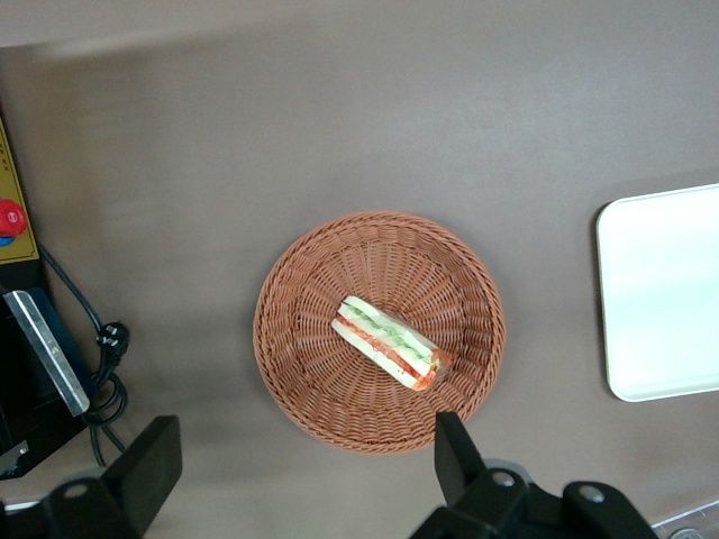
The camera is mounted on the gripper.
Do you know how wide the sandwich is? Answer: approx. 0.052 metres
Estimate the real-world distance between the sandwich at (390, 343) and the red button at (9, 219). Answer: approx. 0.454 metres
What distance is the sandwich from the camera at? Answer: approx. 0.468 metres
Give me the depth of the cream-beige tray. Answer: approx. 0.553 metres
